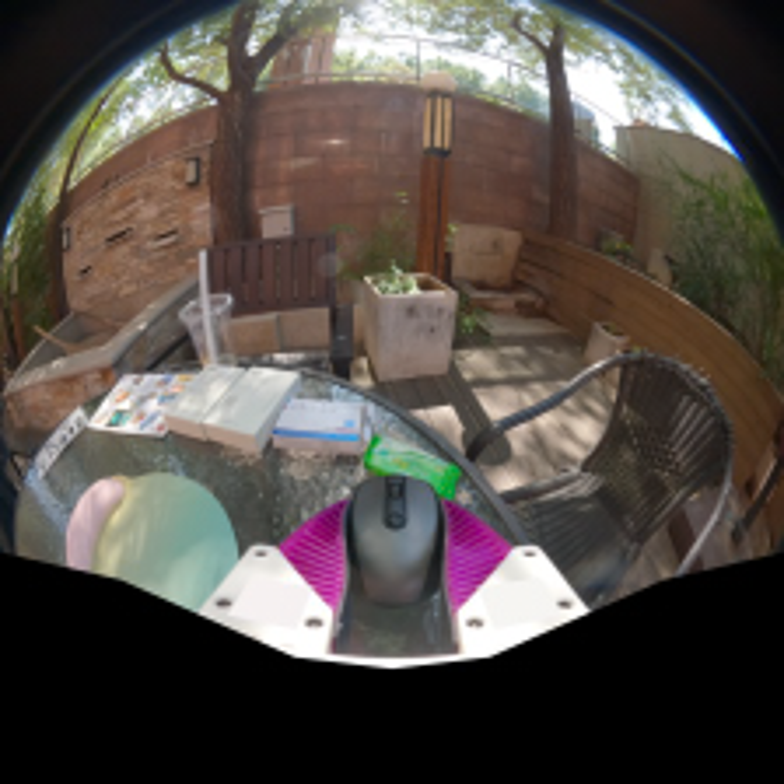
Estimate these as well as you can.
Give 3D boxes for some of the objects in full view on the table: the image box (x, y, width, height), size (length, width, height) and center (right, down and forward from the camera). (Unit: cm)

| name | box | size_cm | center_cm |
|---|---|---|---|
| white box | [273, 399, 91, 56] | [9.6, 6.4, 1.8] | [-7.7, 3.8, 33.2] |

